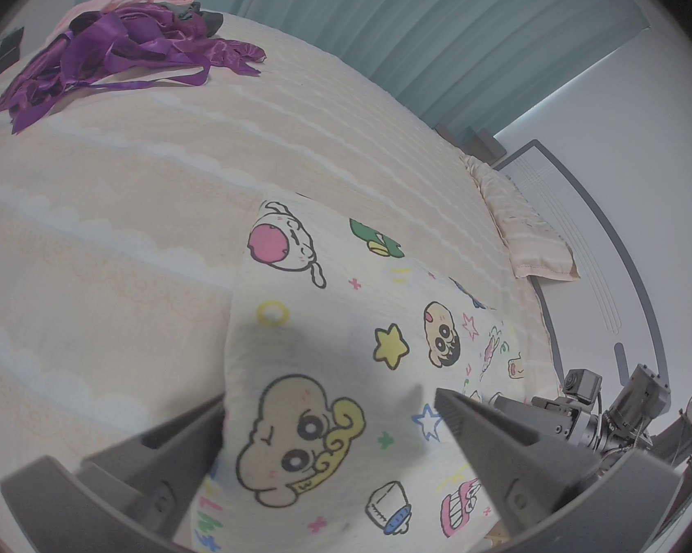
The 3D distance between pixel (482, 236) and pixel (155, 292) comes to 58.1 cm.
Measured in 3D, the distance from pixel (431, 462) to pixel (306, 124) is 32.7 cm.
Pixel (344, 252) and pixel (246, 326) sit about 6.5 cm from each other.
